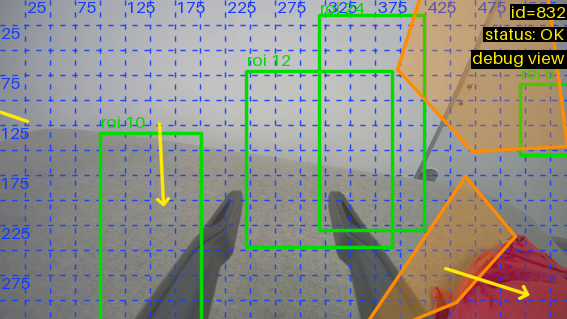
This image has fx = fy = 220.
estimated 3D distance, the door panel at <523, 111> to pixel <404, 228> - 49 cm
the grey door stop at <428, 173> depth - 60 cm
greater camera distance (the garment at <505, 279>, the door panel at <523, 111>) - the door panel
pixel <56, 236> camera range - 25 cm
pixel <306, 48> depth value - 44 cm
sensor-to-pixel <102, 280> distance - 21 cm
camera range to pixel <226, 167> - 37 cm
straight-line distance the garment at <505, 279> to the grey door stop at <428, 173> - 47 cm
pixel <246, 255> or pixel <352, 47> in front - pixel <246, 255>
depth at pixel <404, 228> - 27 cm
